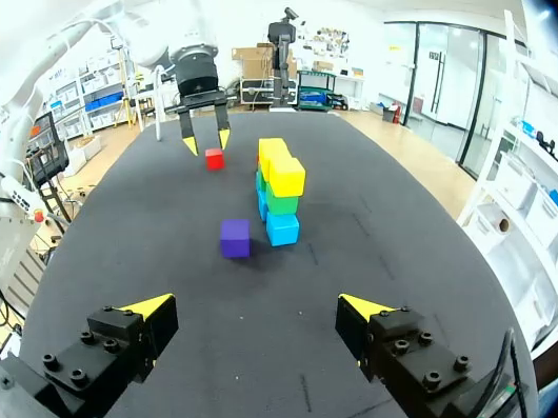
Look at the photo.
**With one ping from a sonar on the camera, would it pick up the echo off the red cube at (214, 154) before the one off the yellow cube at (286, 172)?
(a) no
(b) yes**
a

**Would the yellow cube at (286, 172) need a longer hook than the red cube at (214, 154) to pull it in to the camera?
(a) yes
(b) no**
b

